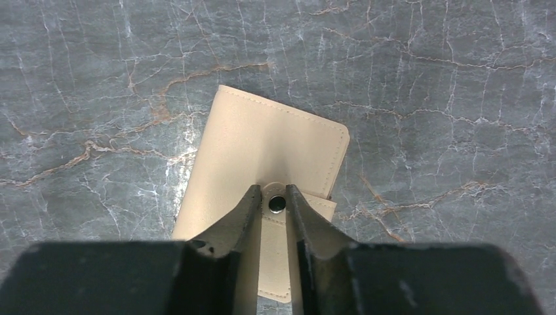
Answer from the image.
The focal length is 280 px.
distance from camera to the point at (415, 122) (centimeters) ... 17
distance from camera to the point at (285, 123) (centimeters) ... 16
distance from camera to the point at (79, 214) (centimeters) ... 17
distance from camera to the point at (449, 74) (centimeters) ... 16
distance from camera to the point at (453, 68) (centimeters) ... 16
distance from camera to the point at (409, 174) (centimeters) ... 17
